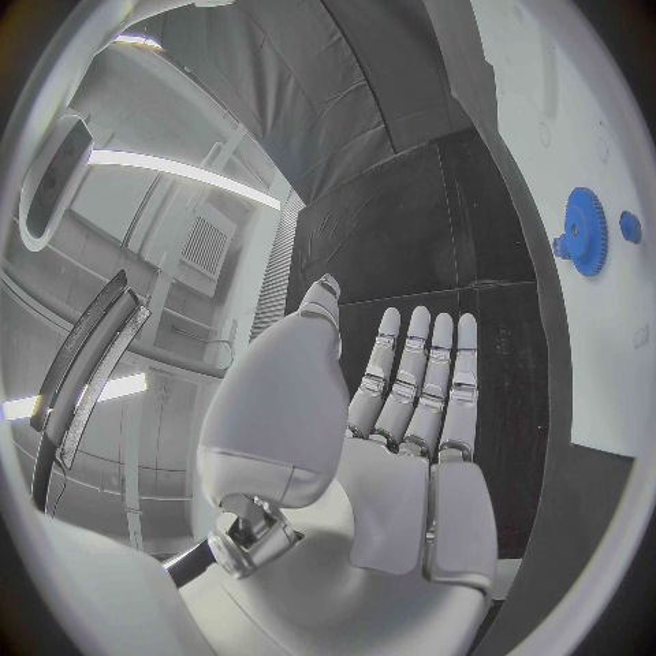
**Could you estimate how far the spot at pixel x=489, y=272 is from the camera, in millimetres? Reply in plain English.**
The spot at pixel x=489, y=272 has a depth from the camera of 532 mm.

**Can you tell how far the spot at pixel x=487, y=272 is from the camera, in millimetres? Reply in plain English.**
Seen from the camera, the spot at pixel x=487, y=272 lies at a depth of 539 mm.

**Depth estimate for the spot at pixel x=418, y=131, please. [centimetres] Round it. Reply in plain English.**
The distance from the camera to the spot at pixel x=418, y=131 is 76 cm.

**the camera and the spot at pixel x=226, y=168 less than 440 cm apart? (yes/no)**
yes

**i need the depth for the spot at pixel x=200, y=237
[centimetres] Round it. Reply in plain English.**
The depth of the spot at pixel x=200, y=237 is 166 cm.

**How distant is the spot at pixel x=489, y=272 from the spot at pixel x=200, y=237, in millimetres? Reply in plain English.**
The real-world distance between the spot at pixel x=200, y=237 and the spot at pixel x=489, y=272 is approximately 2391 mm.

